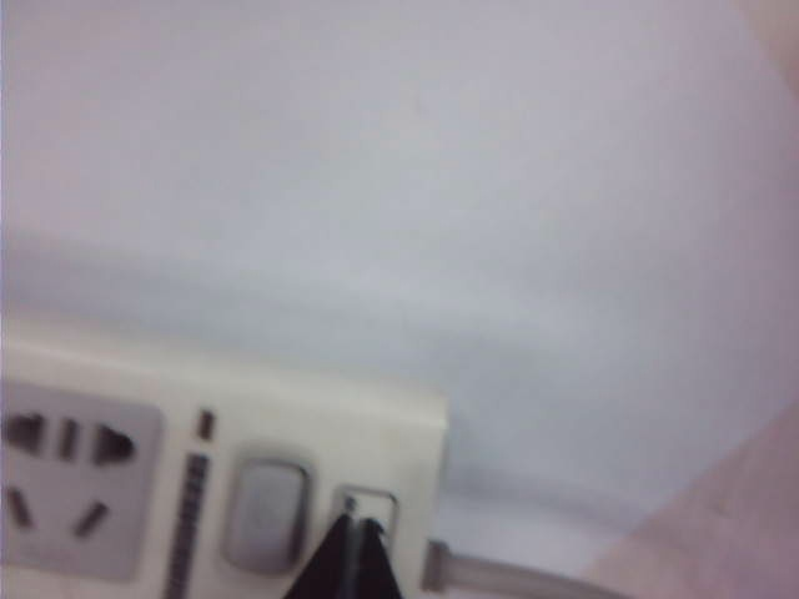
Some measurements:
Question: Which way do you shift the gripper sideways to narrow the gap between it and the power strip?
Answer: Left.

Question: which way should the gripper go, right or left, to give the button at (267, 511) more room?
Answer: Right.

